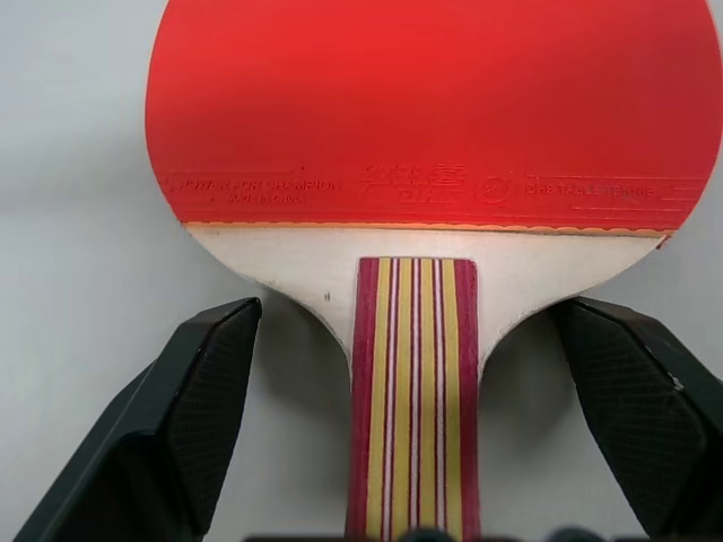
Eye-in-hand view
real distance point (280, 315) to point (394, 221) (centimeters)	3.9
the table tennis paddle at (429, 124) camera distance (centimeters)	9.9
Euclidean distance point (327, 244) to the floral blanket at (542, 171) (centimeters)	not in frame
